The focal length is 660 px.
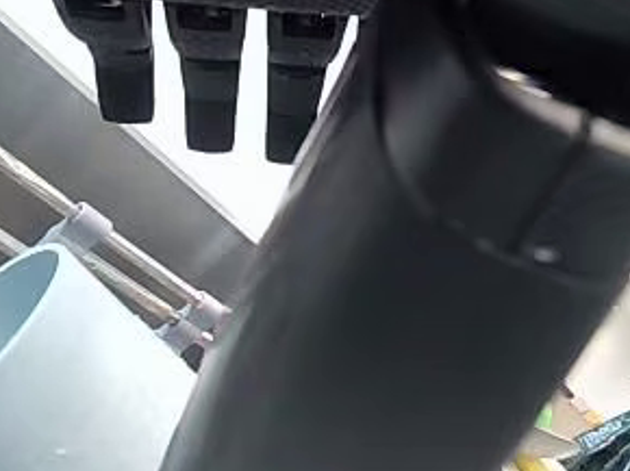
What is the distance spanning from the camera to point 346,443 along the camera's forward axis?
0.077m

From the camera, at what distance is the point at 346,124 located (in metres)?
0.065

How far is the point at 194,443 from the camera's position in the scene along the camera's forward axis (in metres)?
0.093

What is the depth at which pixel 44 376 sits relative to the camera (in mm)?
168

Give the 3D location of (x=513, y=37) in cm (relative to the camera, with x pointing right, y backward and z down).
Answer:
(1.8, -5.9, -1.8)

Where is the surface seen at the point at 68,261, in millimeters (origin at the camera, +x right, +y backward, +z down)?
(-70, -190, 7)

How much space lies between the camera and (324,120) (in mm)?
71

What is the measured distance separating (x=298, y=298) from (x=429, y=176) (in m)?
0.021

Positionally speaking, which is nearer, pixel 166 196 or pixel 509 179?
pixel 509 179

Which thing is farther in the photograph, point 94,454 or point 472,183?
point 94,454

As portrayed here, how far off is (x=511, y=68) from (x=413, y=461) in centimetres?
4.5

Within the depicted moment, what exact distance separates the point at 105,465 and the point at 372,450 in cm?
11.6

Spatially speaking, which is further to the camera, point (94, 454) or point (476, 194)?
point (94, 454)

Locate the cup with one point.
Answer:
[9,415]

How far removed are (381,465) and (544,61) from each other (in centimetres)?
4.8

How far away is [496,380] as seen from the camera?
7.0 centimetres

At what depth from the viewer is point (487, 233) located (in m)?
0.061

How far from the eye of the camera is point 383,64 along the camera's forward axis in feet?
0.199
